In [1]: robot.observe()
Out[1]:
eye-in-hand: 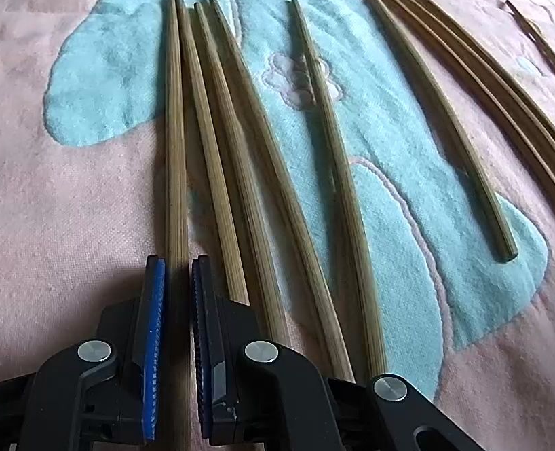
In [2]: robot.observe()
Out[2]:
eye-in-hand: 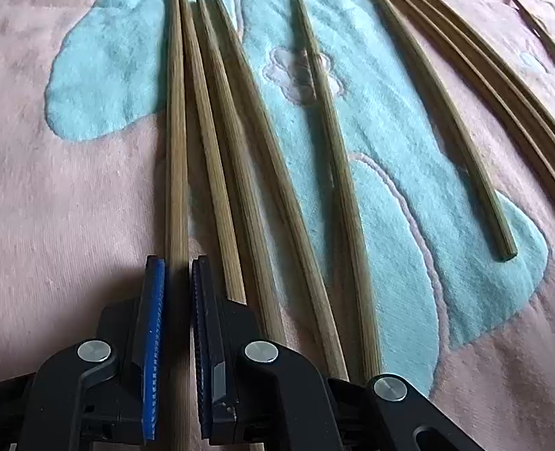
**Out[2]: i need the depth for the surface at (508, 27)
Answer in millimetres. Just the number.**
247

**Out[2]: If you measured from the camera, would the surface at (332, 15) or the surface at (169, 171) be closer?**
surface at (169, 171)

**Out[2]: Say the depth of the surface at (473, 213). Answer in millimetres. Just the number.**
159

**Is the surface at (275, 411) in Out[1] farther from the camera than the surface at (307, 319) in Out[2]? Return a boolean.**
False

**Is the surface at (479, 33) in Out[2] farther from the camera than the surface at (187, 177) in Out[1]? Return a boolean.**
True

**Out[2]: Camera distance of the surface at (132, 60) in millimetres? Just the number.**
178

